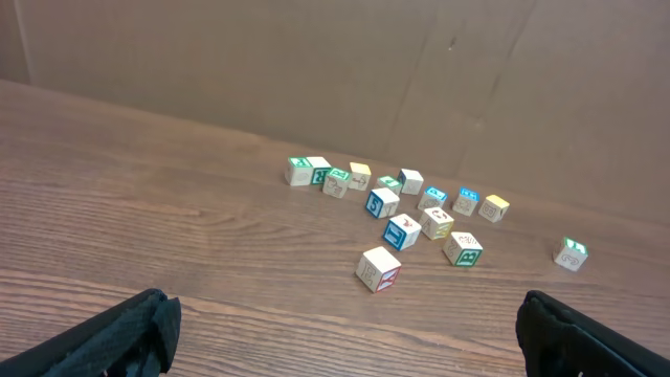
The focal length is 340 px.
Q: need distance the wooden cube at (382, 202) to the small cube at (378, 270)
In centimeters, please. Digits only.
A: 13.9
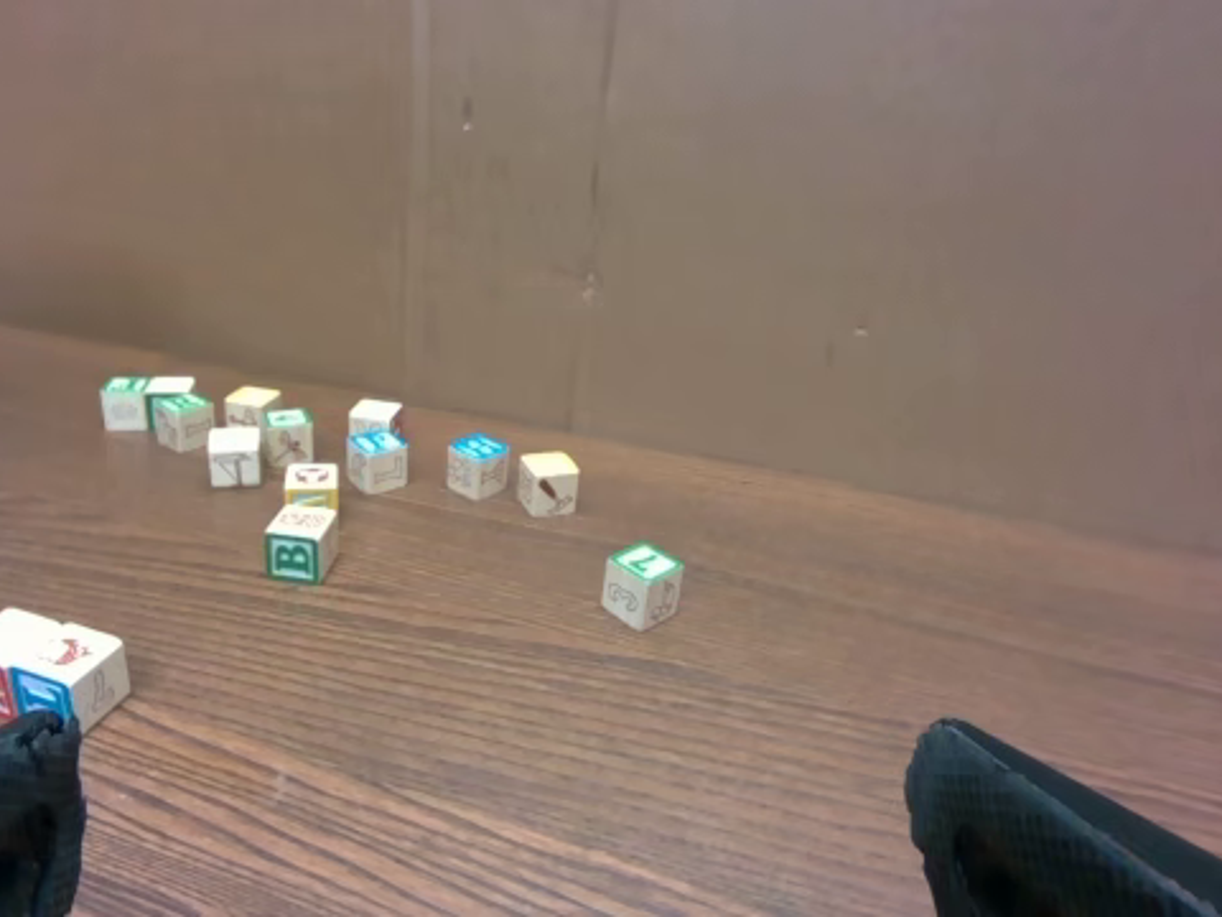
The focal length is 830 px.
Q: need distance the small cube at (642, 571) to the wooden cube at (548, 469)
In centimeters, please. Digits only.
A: 12.0
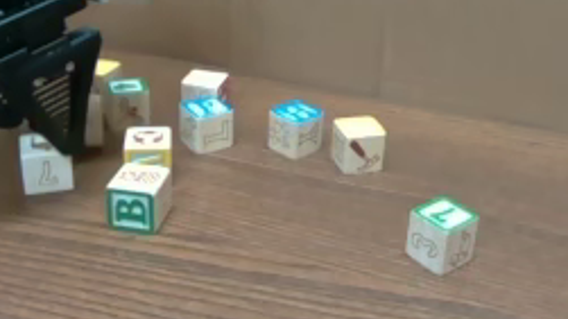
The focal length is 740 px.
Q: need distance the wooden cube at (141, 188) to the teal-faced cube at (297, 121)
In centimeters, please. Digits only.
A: 13.7
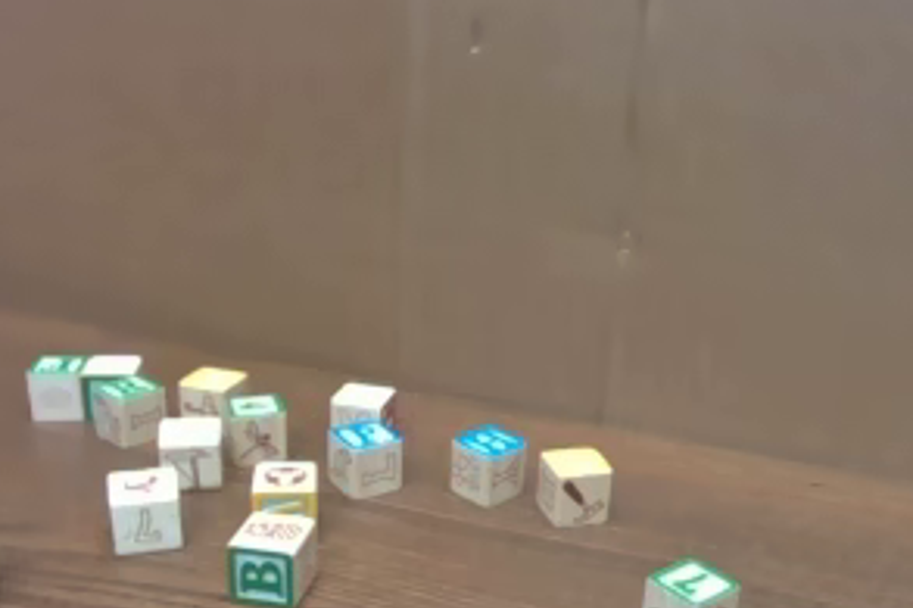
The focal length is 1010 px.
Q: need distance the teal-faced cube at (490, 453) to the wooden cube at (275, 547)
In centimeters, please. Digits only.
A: 13.7
